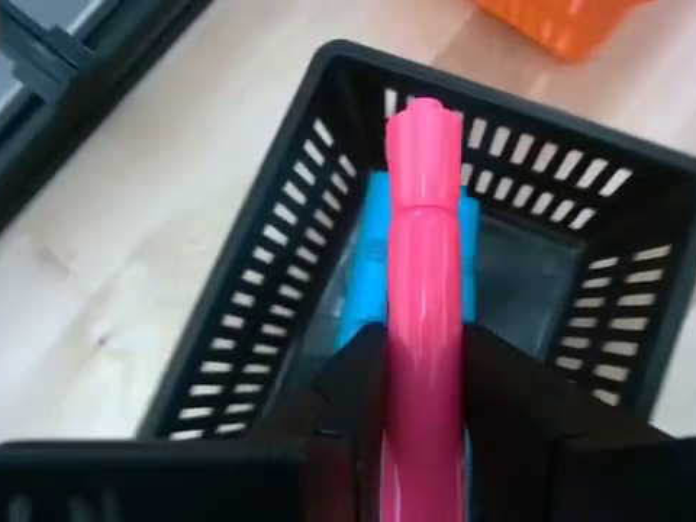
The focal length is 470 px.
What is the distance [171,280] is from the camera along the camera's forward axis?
7.36 inches

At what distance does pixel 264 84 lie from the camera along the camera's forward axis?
0.197 metres

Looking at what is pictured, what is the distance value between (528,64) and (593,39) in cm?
2.5

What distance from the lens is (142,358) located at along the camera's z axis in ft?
0.601

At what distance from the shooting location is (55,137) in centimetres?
19.5

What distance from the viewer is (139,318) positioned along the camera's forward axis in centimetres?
18.6

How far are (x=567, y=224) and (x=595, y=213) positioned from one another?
0.014 meters

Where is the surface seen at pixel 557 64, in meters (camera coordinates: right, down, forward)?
(0.082, -0.077, 0.178)

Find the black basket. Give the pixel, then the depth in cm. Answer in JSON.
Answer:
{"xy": [267, 297], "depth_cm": 15.0}

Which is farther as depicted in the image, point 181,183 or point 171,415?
point 181,183

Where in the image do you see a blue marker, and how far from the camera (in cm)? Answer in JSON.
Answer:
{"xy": [369, 276], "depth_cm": 14.7}

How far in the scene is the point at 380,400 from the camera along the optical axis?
3.12 inches

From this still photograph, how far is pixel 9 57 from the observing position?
0.635 ft

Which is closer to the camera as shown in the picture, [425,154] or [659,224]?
[425,154]

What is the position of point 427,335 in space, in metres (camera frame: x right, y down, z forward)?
(0.016, 0.015, 0.092)

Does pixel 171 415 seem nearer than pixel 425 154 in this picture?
No

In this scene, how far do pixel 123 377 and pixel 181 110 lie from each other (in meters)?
0.109

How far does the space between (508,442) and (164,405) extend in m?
0.090

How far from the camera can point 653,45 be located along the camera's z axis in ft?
0.567
